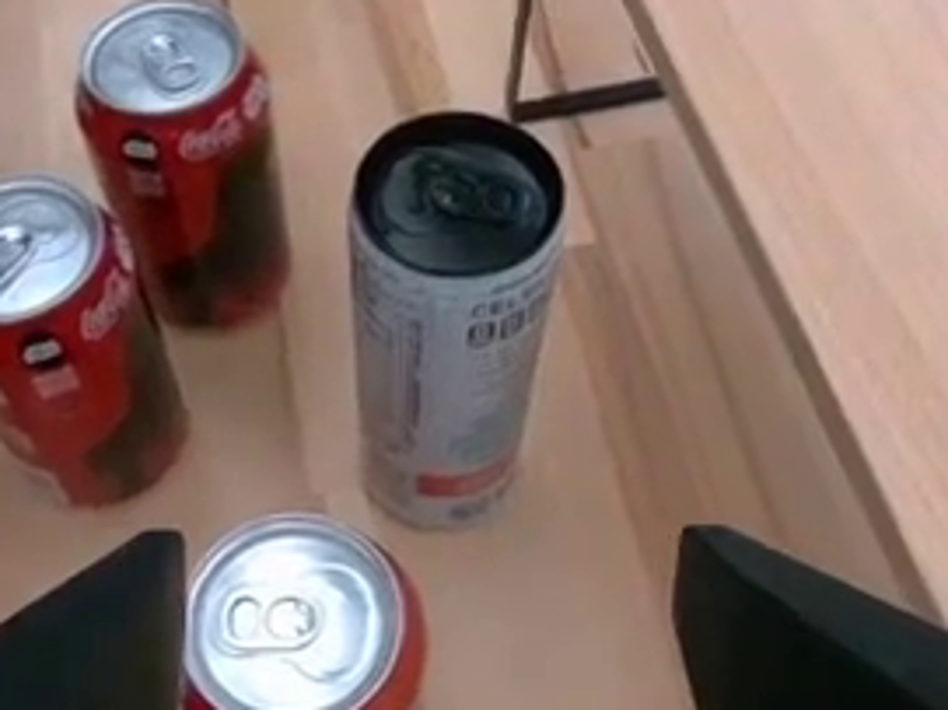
Could you tell me the width of the black-topped can at 460,180? 5 centimeters.
